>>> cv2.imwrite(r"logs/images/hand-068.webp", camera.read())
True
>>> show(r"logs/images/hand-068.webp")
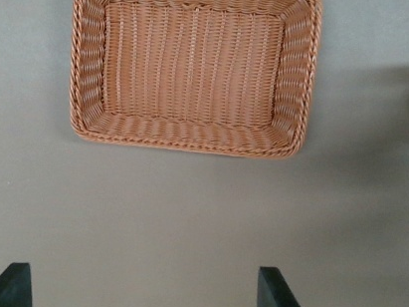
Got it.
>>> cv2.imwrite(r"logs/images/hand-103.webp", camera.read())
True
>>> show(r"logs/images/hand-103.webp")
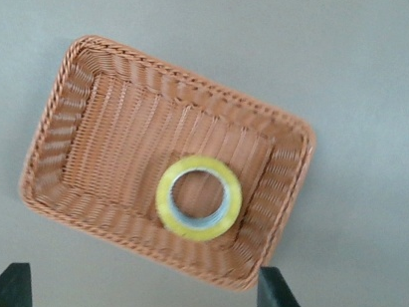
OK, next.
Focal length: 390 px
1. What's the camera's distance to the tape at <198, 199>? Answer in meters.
It's 0.573 meters away.
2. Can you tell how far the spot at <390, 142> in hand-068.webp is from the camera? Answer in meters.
Roughly 0.659 meters from the viewpoint.
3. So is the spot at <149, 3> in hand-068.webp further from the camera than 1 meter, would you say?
No
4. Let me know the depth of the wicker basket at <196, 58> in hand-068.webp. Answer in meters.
The depth is 0.601 meters.
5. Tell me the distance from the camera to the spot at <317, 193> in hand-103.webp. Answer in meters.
0.587 meters.
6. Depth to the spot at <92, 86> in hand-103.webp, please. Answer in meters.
Depth: 0.543 meters.
